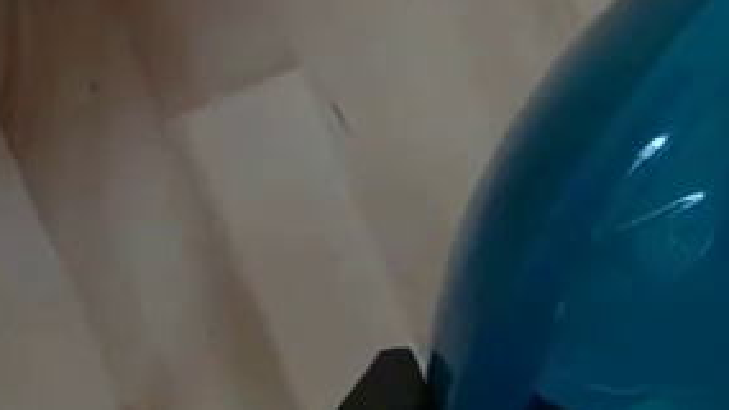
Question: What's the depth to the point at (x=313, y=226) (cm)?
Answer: Roughly 25.8 cm from the viewpoint.

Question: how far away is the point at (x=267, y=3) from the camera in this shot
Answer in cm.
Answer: 26.1 cm or so.

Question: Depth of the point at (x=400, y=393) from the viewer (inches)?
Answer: Maybe 3.5 in.

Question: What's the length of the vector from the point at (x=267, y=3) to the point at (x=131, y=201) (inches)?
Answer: I'd say 2.9 in.

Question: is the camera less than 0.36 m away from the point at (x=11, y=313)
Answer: Yep.

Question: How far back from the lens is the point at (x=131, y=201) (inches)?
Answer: Estimated at 10.0 in.

